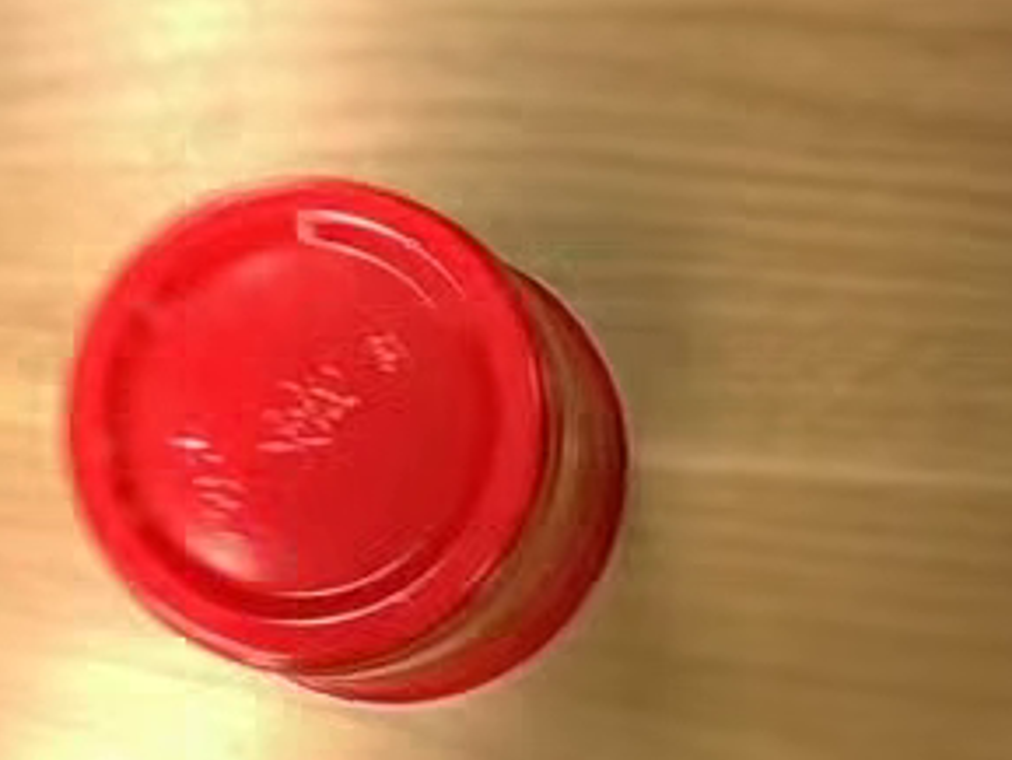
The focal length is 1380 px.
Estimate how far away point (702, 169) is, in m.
0.272
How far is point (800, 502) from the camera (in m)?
0.269
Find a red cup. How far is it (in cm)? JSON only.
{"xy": [348, 436], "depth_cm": 17.1}
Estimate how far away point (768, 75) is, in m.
0.270
